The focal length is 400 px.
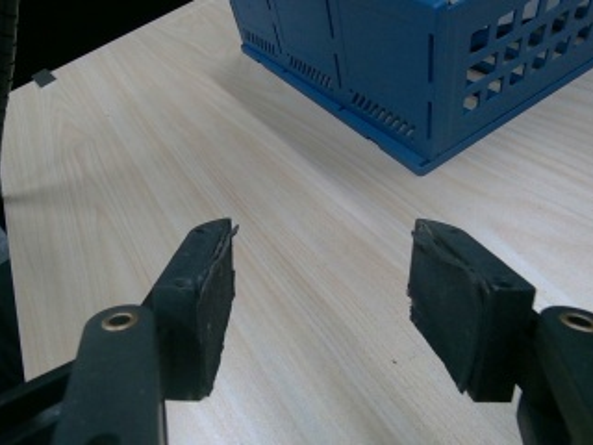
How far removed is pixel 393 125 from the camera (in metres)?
0.24

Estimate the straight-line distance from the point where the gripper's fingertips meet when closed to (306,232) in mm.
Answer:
117

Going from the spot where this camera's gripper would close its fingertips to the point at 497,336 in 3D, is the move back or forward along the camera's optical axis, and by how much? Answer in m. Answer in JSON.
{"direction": "back", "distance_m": 0.040}

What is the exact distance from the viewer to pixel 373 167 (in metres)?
0.25

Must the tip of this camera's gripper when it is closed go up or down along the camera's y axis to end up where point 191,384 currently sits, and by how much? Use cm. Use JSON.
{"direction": "down", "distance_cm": 2.4}

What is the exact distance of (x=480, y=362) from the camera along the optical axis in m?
0.07

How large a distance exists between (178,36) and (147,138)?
0.639 ft

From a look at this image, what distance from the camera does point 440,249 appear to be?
88 mm

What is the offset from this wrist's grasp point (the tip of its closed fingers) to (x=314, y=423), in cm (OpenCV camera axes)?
(0.1, 7.5, 5.1)

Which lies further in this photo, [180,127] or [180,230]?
[180,127]

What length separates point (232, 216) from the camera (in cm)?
25.1

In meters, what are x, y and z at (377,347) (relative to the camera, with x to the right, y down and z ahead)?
(0.035, 0.055, 0.178)

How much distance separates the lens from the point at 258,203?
0.25 meters

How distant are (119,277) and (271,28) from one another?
22.1cm

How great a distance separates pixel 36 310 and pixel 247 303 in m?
0.14

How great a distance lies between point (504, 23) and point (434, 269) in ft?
0.58

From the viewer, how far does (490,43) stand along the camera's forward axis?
0.657 feet

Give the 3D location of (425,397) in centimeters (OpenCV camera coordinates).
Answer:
(5.1, 7.0, 16.1)

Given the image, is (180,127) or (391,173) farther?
(180,127)

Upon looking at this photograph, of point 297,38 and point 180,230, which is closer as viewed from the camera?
point 180,230

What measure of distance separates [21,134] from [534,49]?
1.444 ft

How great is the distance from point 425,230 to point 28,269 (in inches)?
10.53

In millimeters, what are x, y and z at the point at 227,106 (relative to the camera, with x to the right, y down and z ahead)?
(-58, -97, 336)

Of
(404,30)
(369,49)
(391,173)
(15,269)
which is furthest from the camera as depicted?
(15,269)

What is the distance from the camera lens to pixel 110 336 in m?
0.06

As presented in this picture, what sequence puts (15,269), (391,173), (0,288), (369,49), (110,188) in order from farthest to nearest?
(0,288) → (110,188) → (15,269) → (391,173) → (369,49)

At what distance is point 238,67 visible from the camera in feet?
1.24
